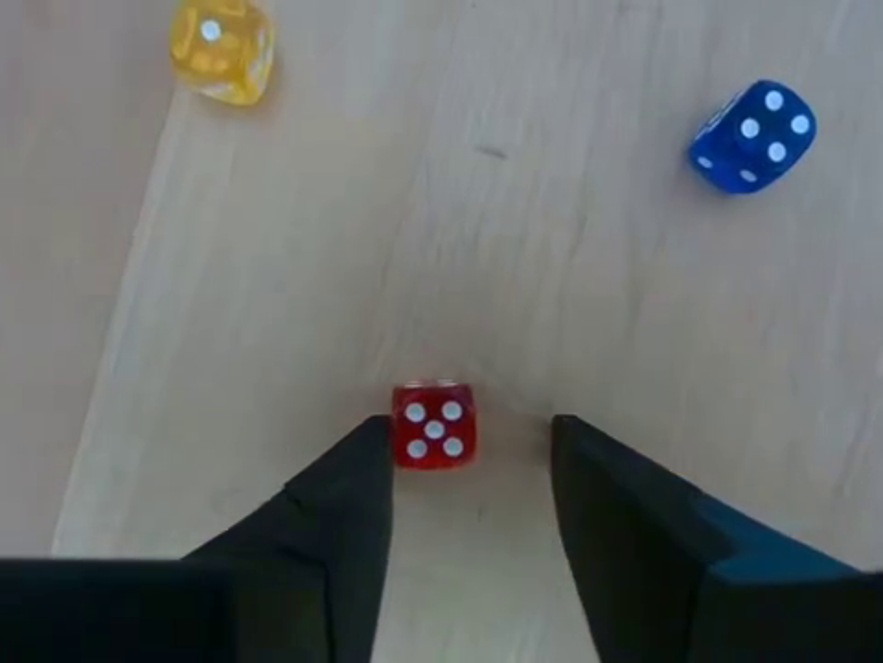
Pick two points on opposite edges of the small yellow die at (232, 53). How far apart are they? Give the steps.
Actual size: about 1.7 cm
Opposite edges: (170, 53), (273, 53)
Size in pixels = 273 - 170 = 103 px
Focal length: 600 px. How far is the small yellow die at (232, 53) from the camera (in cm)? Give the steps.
Depth = focal length * actual size / size in pixels = 600 * 1.7 / 103 = 9.9 cm
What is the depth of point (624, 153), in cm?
11.3
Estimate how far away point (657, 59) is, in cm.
11.2
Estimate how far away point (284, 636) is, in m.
0.047
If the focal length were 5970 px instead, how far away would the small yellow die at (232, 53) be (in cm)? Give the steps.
Depth = focal length * actual size / size in pixels = 5970 * 1.7 / 103 = 98.5 cm
